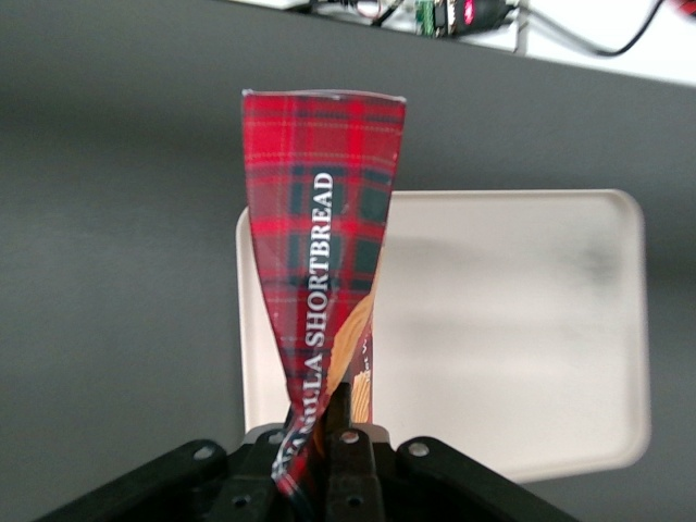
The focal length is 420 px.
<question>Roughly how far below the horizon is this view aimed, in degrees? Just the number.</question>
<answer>80</answer>
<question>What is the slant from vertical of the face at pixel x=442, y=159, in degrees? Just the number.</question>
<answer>90</answer>
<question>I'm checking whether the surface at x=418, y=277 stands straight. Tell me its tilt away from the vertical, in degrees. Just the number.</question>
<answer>90</answer>
